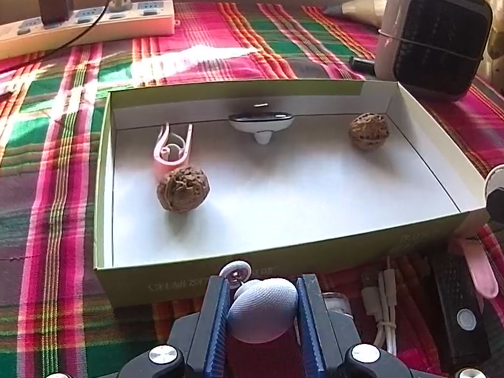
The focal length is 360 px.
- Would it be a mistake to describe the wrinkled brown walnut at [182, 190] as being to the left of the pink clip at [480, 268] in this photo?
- no
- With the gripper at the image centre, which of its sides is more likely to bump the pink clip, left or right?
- right
